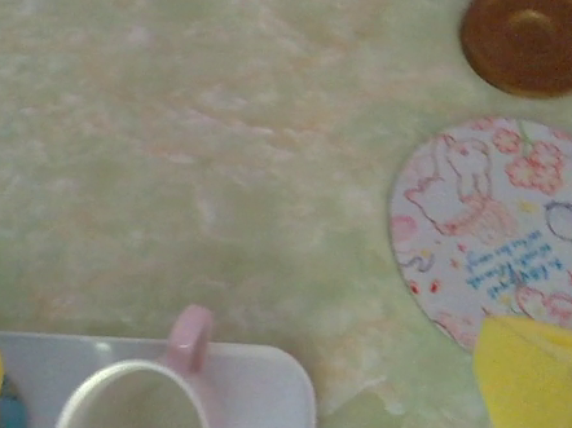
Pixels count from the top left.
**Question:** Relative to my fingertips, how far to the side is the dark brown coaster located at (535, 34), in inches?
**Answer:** right: 9.5 inches

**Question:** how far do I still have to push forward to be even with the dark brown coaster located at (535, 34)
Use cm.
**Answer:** 32.9 centimeters

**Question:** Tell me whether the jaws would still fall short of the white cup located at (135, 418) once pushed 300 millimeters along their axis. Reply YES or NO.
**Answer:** NO

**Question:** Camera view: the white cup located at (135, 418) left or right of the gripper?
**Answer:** left

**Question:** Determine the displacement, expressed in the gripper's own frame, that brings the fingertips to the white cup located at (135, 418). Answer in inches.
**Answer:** left: 2.3 inches, then down: 8.2 inches, then forward: 5.6 inches

